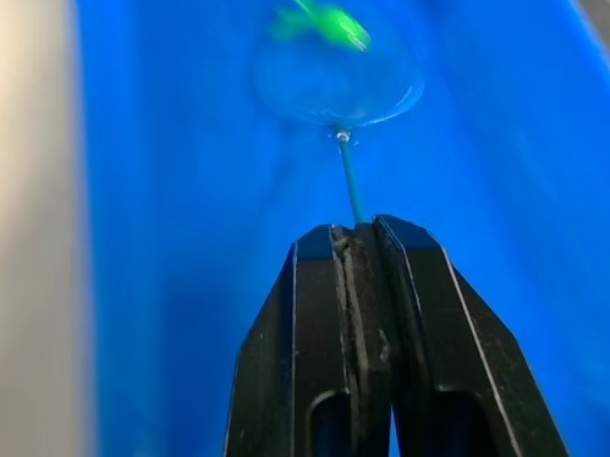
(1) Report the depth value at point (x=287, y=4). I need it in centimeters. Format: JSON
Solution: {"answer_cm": 19.9}
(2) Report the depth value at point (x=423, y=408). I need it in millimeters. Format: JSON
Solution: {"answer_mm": 58}
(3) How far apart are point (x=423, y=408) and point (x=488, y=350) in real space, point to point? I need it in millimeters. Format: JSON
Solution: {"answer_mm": 11}
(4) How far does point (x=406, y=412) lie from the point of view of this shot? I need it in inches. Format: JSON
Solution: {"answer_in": 2.5}
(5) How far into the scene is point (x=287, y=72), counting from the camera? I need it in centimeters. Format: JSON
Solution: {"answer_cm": 18.7}
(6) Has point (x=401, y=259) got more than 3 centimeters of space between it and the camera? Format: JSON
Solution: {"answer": true}
